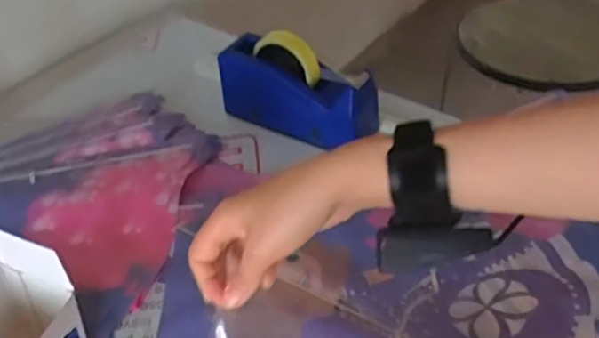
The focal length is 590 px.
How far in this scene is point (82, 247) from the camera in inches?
25.56

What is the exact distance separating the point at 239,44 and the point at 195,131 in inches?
5.11

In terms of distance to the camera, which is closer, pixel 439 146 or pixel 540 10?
pixel 439 146

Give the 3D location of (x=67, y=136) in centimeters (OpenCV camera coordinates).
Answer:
(-30.0, -4.2, 75.6)

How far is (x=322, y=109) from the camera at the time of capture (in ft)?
2.35

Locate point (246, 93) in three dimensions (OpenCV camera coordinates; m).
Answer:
(-0.070, -0.100, 0.779)

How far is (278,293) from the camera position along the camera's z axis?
570 millimetres

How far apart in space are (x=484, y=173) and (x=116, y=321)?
394 millimetres

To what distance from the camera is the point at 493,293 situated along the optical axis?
569 millimetres

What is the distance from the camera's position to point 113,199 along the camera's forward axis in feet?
2.20

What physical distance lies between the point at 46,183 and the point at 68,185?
0.089 ft

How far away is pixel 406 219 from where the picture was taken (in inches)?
14.52

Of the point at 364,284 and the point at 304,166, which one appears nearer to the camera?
the point at 304,166

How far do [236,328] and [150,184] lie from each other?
223mm

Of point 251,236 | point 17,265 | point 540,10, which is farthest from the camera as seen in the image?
point 540,10

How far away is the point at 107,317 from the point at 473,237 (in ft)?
1.21

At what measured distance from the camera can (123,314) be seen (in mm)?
575

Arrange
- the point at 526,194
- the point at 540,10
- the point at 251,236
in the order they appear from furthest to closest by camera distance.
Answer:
the point at 540,10, the point at 251,236, the point at 526,194

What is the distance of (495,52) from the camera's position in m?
1.02

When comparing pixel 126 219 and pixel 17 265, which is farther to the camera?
pixel 126 219

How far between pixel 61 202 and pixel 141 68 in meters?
0.34

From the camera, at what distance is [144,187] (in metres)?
0.69

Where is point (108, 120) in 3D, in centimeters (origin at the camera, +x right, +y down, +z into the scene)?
(-25.3, -6.4, 77.7)
